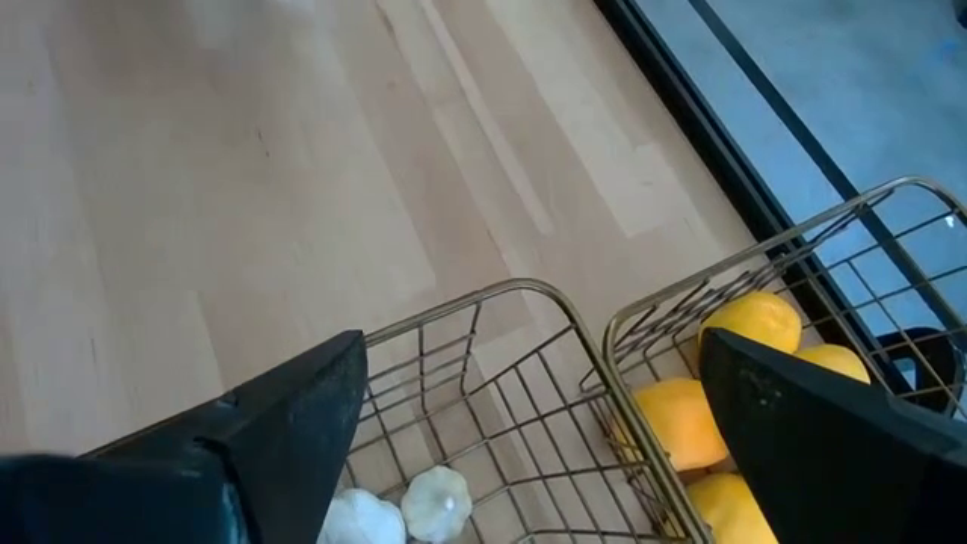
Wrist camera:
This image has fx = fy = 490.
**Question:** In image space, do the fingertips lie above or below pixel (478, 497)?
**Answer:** Above

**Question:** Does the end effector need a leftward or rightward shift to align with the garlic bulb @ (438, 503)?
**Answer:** Left

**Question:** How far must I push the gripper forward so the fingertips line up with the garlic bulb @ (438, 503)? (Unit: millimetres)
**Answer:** 102mm

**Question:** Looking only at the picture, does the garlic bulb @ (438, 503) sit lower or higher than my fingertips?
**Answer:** Lower

